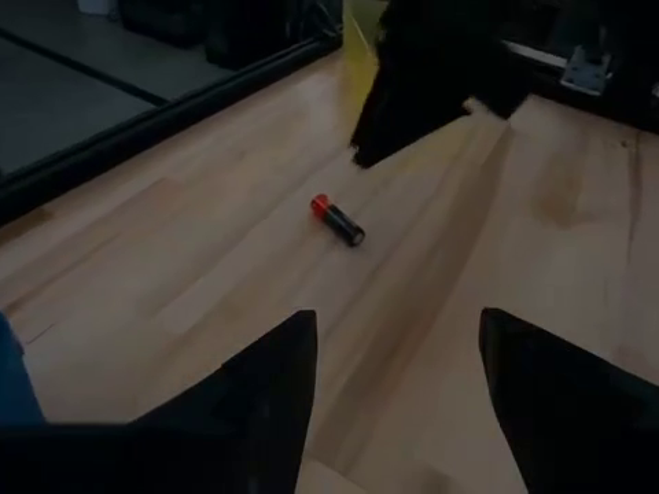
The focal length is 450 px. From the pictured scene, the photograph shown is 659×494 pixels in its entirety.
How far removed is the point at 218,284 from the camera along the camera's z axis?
284 millimetres

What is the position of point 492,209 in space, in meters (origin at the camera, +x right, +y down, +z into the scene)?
(0.139, -0.032, 0.370)

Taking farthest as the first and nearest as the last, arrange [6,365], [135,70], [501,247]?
[135,70], [501,247], [6,365]

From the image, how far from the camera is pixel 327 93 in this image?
0.50 meters

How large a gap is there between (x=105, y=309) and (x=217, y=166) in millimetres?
157

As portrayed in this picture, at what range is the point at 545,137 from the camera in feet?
1.56

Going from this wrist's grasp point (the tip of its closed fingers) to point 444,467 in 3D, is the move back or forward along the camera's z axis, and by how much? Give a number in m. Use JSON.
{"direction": "forward", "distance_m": 0.103}

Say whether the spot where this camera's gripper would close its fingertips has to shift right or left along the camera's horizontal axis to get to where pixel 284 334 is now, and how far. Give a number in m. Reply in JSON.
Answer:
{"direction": "left", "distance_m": 0.026}

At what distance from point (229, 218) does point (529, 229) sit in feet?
0.78

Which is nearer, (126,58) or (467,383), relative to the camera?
(467,383)

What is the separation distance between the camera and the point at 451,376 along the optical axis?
0.25m

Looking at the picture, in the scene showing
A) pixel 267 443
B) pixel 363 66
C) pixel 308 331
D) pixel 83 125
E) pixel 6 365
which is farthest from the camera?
pixel 83 125

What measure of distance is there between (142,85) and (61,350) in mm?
2366

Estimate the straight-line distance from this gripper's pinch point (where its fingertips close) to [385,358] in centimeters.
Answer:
15.3

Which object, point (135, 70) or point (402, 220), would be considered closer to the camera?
point (402, 220)

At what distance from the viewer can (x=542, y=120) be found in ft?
1.67

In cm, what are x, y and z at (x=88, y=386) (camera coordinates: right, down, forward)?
(-12.0, 7.0, 22.9)

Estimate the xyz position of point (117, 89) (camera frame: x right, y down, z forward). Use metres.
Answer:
(-1.028, -0.765, 2.232)

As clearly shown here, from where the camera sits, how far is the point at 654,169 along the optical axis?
44.8cm

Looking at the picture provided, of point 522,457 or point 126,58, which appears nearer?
point 522,457

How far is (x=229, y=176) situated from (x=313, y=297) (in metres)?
0.14

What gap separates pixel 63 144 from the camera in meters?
1.86

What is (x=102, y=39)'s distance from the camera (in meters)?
2.67

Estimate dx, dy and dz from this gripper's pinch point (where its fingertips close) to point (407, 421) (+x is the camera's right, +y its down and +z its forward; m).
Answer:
(0.023, 0.071, 0.118)

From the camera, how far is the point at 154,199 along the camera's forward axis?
33.9cm

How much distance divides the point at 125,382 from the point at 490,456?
7.44 inches

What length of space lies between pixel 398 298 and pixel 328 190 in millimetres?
122
